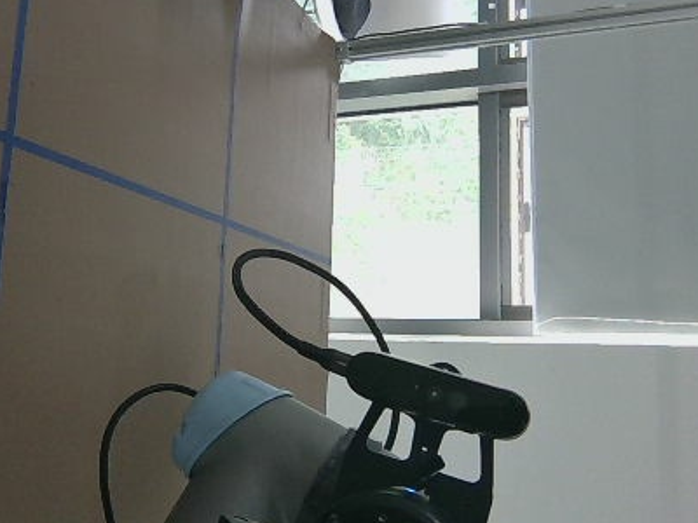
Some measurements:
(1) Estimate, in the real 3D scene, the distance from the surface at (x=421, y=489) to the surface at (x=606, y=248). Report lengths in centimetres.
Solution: 199.9 centimeters
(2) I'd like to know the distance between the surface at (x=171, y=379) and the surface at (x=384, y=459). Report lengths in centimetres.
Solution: 56.9 centimeters
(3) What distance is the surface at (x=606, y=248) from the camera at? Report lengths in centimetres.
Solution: 227.6 centimeters
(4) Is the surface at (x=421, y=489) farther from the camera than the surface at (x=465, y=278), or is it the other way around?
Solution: the surface at (x=465, y=278)
